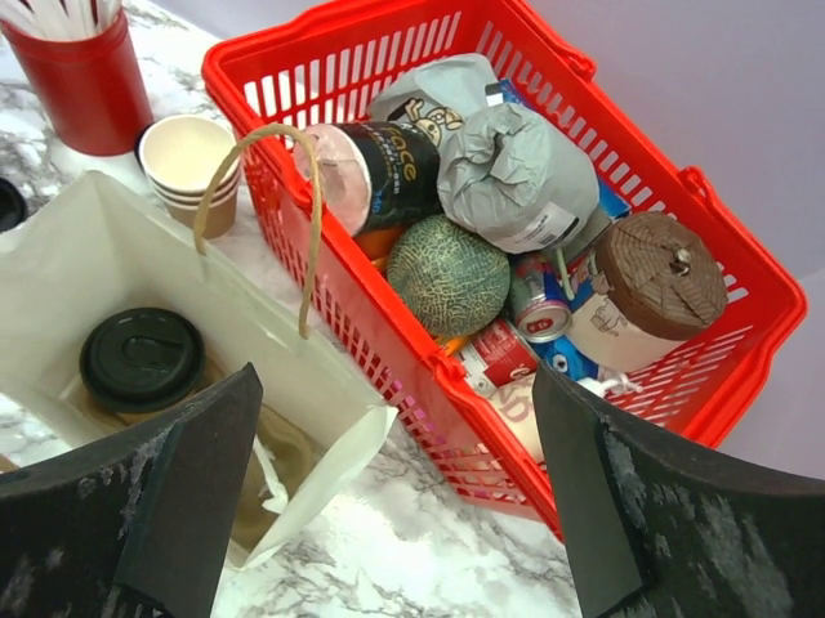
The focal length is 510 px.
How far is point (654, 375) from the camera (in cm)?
49.1
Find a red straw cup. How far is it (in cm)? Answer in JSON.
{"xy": [87, 83], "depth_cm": 49.0}
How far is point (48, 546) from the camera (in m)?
0.06
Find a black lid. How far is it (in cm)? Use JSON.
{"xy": [145, 357], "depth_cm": 38.7}
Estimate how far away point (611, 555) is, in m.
0.09
